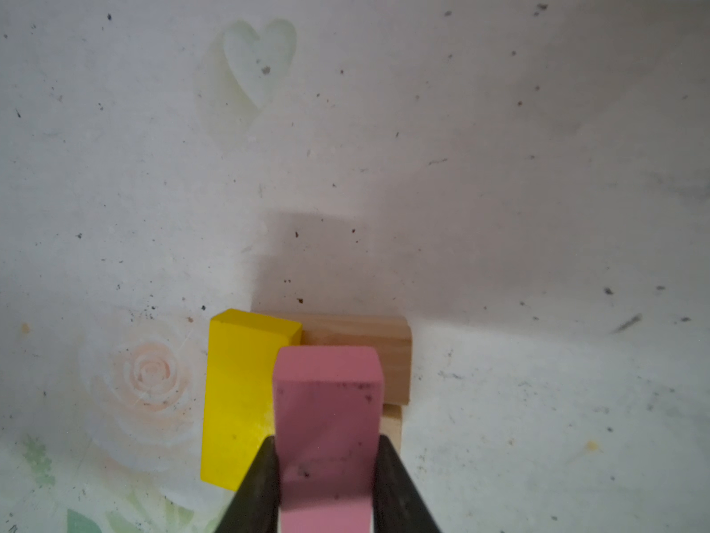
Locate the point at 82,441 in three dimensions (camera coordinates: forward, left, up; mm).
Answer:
(161, 166, -100)

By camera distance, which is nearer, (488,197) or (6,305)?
(488,197)

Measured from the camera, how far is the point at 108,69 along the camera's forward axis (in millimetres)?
137

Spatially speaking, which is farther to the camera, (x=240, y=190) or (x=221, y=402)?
(x=240, y=190)

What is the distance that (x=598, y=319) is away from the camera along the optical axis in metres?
0.13

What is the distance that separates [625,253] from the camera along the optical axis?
0.12 metres

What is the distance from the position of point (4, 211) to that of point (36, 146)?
0.04m

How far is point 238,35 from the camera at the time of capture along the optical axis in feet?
0.43

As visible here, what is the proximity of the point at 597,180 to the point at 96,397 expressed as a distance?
0.26m

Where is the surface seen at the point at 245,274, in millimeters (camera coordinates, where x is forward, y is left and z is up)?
(140, 54, -4)

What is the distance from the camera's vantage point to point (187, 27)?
13.1 centimetres

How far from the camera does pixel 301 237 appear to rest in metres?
0.14

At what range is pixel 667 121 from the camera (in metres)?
0.12

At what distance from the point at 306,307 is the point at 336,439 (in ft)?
0.23

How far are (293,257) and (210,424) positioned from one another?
2.82 inches

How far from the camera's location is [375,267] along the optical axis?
0.439 ft

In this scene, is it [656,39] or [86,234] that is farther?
[86,234]
